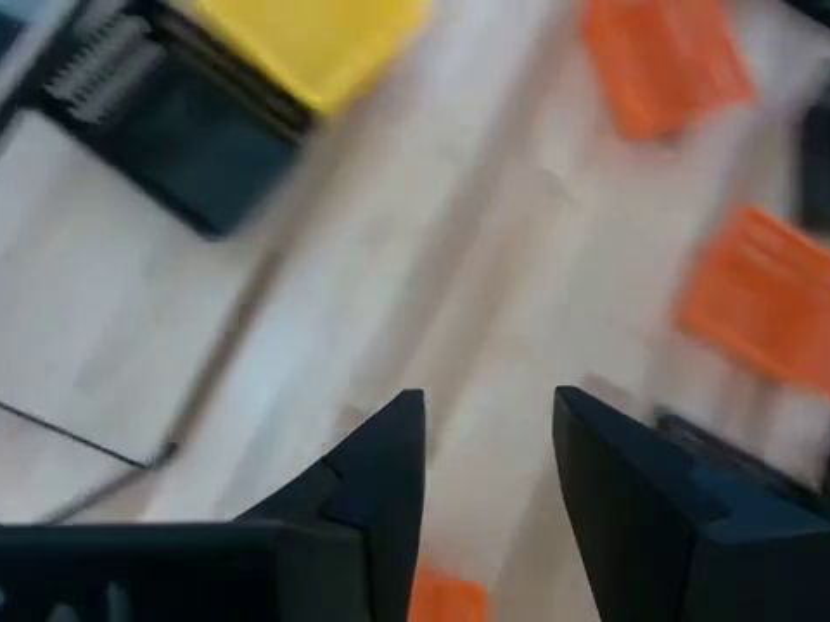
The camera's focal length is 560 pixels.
The yellow basket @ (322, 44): offset from the fingertips, in the hand frame?
A) 10 centimetres to the right, 11 centimetres up, 38 centimetres forward
B) 10 centimetres to the right, 11 centimetres down, 38 centimetres forward
C) 10 centimetres to the left, 11 centimetres up, 38 centimetres forward
D) 10 centimetres to the left, 11 centimetres down, 38 centimetres forward
-> C
